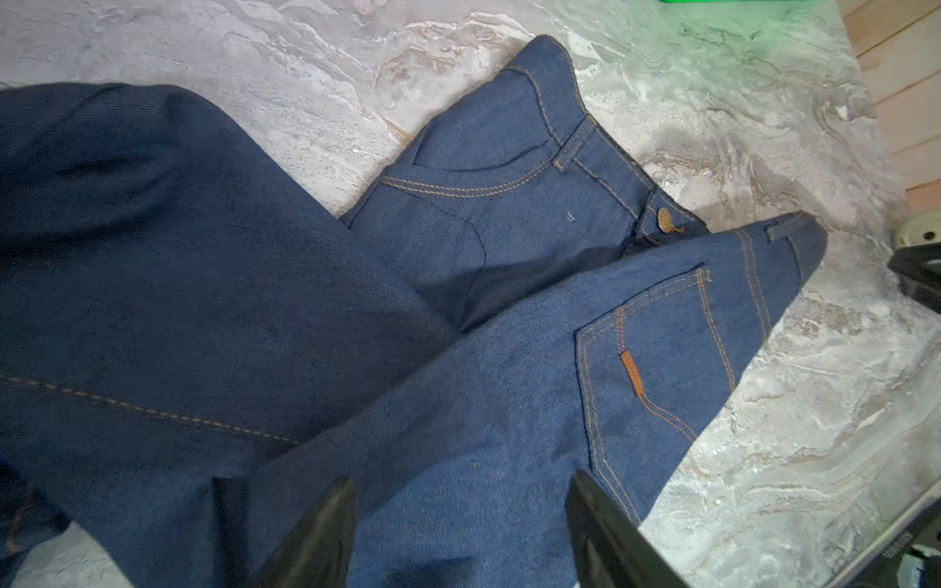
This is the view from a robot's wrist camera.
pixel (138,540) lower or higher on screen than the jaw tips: Lower.
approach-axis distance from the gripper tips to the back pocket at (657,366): 0.126 metres.
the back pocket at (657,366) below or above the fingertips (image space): Above.
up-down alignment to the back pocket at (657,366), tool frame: Down: 0.053 metres.
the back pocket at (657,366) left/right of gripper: Right.
